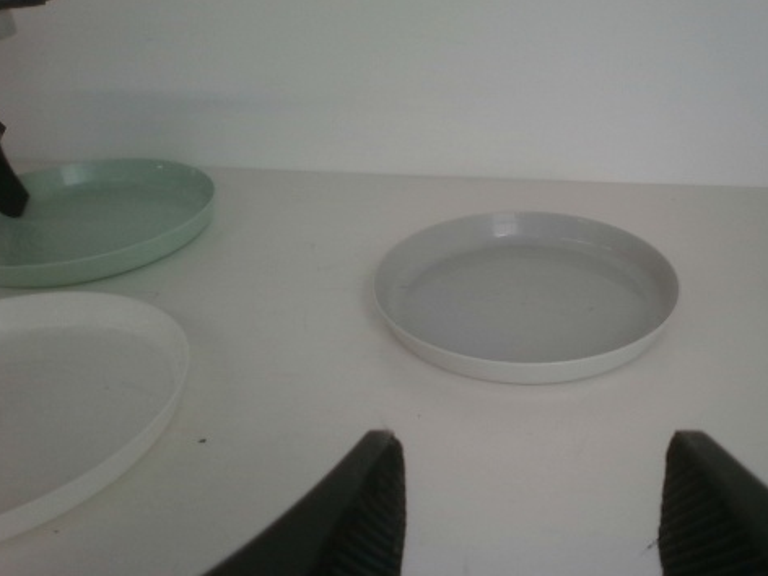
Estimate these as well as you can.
TCP lateral offset to the white bowl @ (61, 396)	left: 23.3 cm
gripper advance needed to reach the grey-blue bowl @ (529, 295)	33.9 cm
fingertip approach distance the white bowl @ (61, 396)	23.6 cm
